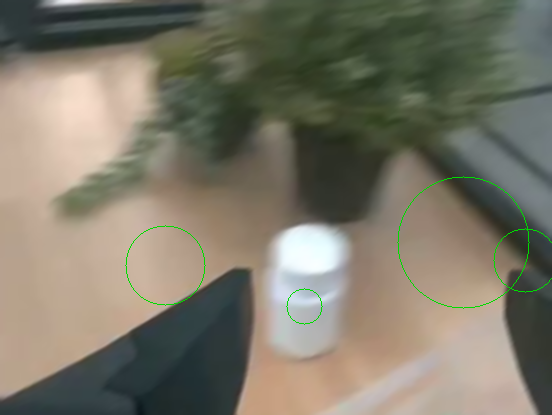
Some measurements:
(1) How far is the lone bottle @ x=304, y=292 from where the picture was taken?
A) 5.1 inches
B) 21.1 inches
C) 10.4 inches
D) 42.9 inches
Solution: C
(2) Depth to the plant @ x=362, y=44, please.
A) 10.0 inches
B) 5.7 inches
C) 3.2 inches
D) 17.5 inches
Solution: A
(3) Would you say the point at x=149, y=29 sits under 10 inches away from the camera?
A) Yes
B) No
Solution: B
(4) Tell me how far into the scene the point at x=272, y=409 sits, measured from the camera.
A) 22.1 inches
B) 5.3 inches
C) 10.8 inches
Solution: C
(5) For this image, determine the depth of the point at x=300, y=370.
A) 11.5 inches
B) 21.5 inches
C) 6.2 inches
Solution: A
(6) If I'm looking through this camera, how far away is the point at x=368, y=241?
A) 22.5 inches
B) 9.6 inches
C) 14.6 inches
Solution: C
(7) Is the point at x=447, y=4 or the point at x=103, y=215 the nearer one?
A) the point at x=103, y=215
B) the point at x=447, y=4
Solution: B
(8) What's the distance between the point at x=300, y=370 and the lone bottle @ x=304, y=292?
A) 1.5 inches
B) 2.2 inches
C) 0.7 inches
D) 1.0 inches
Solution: B
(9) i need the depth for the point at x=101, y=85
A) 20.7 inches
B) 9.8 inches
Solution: A
